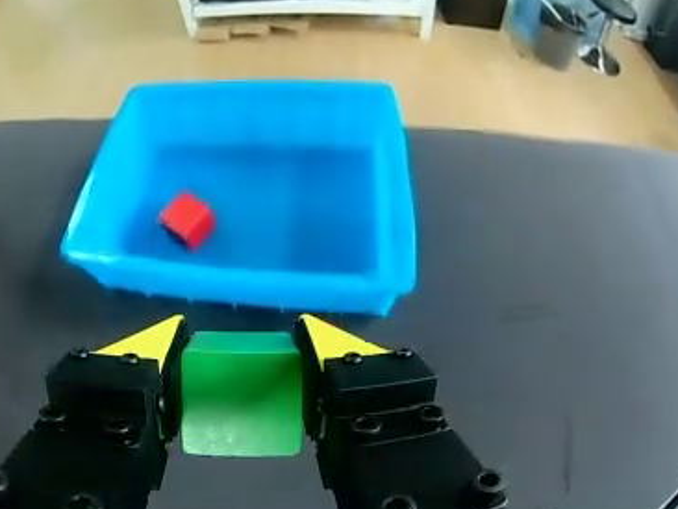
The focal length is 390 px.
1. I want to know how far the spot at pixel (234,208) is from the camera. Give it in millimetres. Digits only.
315
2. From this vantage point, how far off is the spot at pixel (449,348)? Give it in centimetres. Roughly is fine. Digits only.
27
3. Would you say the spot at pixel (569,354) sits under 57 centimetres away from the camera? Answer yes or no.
yes
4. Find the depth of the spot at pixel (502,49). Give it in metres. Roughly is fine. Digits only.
1.56
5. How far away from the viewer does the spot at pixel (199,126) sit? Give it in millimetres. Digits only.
314
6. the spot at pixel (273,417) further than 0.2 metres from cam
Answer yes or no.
no
